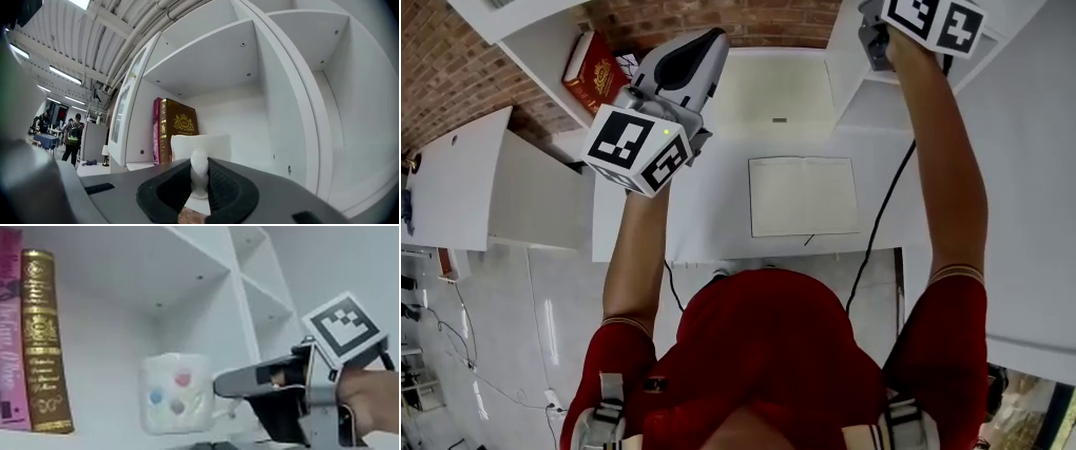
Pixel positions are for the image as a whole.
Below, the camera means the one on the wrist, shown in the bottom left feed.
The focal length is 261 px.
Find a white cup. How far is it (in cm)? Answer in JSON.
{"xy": [174, 393], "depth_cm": 28.7}
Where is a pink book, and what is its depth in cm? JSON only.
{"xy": [2, 329], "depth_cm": 22.9}
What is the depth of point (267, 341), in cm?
73.7
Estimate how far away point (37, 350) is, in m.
0.249
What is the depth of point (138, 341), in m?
0.567
